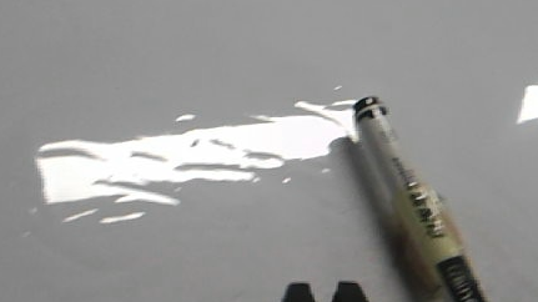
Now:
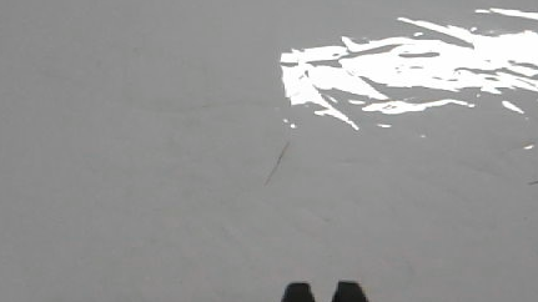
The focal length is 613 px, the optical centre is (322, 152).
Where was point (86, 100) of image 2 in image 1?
out of view
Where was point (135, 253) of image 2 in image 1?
out of view
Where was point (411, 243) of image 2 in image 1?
out of view
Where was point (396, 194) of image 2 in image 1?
out of view
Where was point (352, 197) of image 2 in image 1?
out of view
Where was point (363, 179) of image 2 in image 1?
out of view
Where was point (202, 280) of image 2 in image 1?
out of view
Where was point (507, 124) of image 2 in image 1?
[217, 278]
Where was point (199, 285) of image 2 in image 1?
out of view
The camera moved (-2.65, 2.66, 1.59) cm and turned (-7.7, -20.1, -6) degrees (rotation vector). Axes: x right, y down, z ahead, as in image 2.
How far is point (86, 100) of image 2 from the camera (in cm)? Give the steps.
Match in image 1: out of view, so can't triangulate
Estimated depth ≈ 22.5 cm
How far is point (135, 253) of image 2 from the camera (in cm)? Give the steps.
Match in image 1: out of view, so can't triangulate
Estimated depth ≈ 20.5 cm
